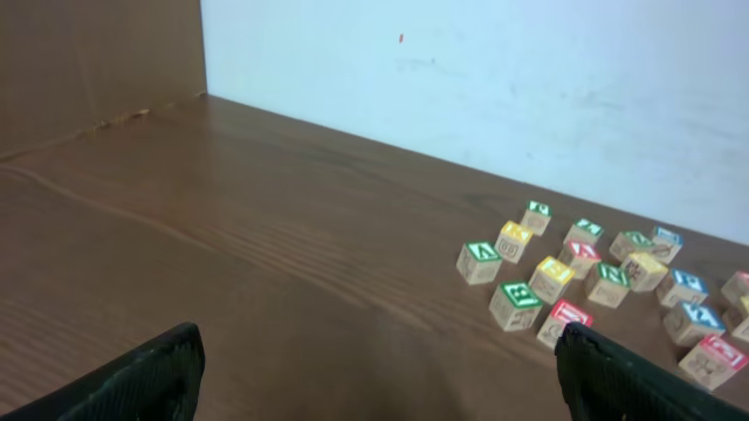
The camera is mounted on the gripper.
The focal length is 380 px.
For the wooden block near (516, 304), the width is 0.039 meters.
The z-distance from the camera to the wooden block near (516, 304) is 0.324 meters.
